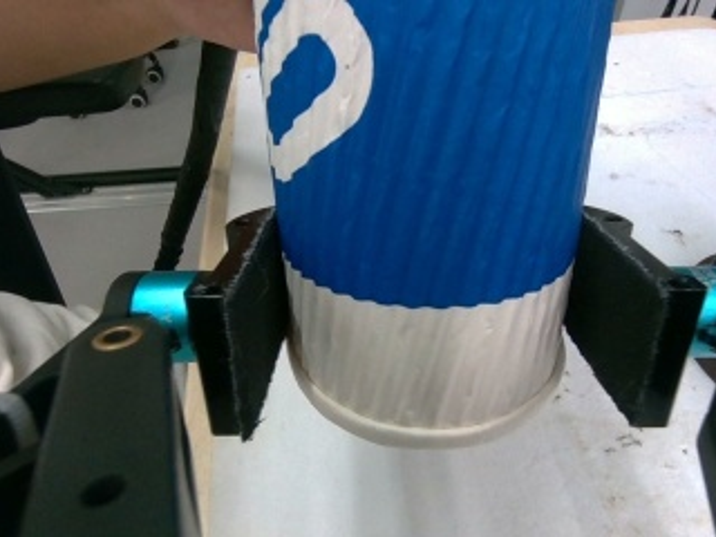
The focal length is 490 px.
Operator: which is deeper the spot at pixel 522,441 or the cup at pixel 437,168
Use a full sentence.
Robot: Of the spot at pixel 522,441 and the cup at pixel 437,168, the one sitting further away is the spot at pixel 522,441.
